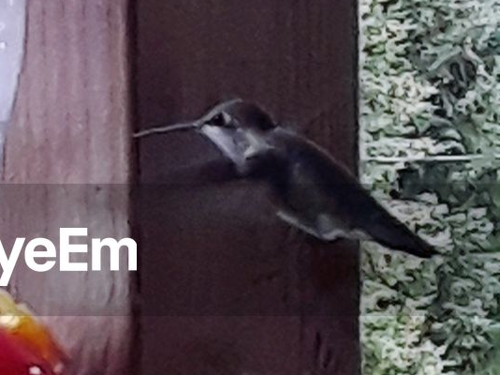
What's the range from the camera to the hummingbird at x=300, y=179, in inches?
approximately 33in
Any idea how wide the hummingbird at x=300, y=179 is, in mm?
approximately 25mm
